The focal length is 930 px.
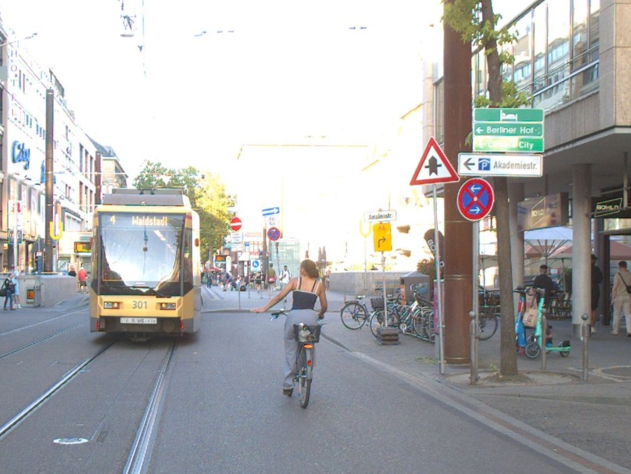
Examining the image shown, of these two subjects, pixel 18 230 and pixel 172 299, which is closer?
pixel 172 299

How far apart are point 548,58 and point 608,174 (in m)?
4.36

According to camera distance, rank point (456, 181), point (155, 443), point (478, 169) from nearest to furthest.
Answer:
point (155, 443) → point (478, 169) → point (456, 181)

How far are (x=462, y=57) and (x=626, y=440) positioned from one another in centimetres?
917

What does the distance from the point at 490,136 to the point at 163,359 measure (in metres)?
7.04

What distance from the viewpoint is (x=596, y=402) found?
1184 cm

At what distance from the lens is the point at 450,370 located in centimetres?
1545

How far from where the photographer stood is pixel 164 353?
18451 mm

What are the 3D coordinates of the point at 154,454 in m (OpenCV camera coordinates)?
(-1.41, 1.81, 7.99)

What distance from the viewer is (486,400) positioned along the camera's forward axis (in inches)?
476

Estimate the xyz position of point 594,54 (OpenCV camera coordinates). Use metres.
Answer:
(5.43, -3.39, 18.76)

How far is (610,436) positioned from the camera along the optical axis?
950cm

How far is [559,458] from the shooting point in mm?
8407

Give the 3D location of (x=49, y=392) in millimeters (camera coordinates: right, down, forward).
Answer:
(-3582, 1992, 12202)

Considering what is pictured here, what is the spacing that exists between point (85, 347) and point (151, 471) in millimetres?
12962

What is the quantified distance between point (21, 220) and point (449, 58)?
57118mm

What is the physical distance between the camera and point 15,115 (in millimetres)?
69135

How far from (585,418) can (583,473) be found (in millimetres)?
2959

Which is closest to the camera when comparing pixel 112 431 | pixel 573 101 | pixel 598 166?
pixel 112 431

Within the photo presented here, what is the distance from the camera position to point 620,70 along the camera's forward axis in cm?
1706

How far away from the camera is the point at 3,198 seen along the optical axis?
67933 mm

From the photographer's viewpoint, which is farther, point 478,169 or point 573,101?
point 573,101

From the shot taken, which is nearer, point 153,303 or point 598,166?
point 153,303
